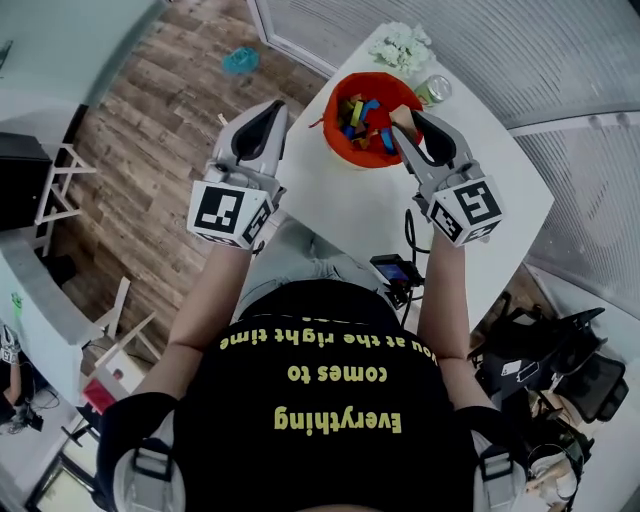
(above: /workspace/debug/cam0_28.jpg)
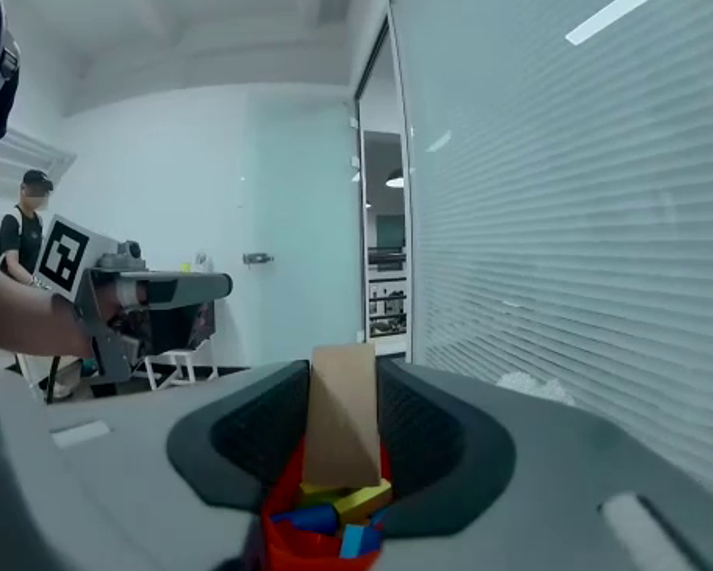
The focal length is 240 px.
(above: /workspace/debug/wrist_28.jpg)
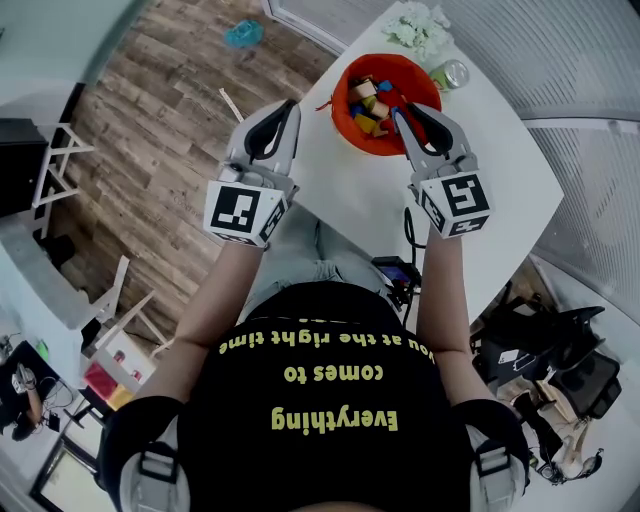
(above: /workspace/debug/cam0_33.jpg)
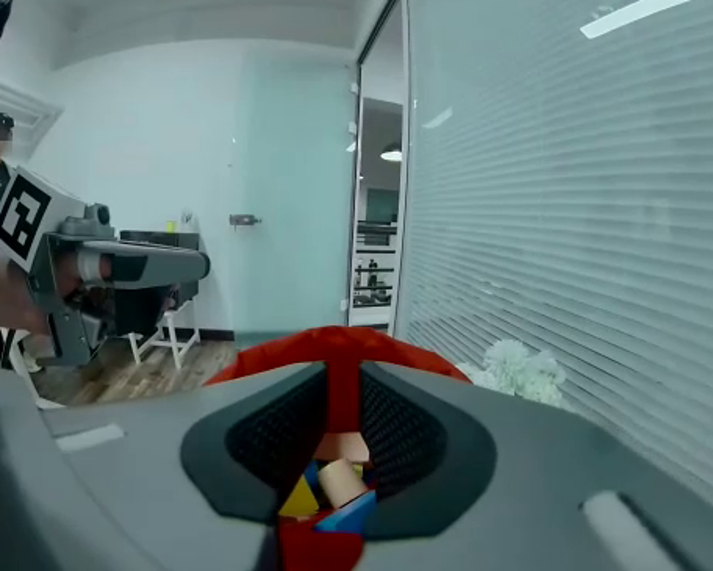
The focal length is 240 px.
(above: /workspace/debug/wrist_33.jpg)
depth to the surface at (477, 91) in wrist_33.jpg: 427 mm
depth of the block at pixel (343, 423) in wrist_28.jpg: 111 mm
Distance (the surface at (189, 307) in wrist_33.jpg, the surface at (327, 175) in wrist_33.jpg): 1513 mm
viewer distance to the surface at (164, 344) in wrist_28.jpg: 220 mm
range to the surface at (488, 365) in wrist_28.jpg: 547 mm
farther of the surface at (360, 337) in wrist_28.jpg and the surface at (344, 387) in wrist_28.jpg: the surface at (360, 337) in wrist_28.jpg
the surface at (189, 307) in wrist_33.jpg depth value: 1680 mm
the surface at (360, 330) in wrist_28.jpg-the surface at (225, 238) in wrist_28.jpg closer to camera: the surface at (225, 238) in wrist_28.jpg
